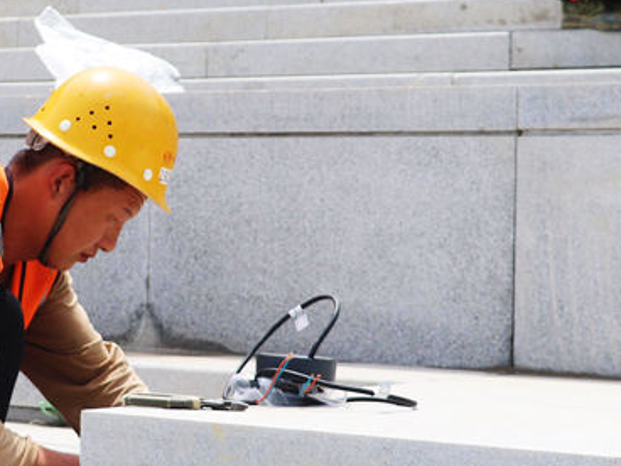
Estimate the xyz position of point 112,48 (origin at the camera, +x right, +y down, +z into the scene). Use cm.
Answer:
(-58, -54, 472)

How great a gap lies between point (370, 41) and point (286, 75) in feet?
1.16

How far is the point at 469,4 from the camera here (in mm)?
6394

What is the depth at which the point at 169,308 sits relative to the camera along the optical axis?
16.0 feet

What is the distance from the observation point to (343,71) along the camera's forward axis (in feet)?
20.6

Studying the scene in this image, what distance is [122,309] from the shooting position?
4.93 m

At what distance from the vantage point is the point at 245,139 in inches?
188

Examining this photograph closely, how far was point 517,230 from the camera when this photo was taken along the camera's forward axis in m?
4.48

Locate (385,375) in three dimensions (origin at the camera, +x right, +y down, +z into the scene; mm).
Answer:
(190, 367, 4260)

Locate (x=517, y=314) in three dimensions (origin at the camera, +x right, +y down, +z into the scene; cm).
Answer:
(55, 22, 448)

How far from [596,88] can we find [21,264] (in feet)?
5.74

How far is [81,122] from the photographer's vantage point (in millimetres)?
3235

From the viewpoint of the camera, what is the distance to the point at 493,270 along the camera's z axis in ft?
14.8

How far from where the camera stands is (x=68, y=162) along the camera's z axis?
327 centimetres
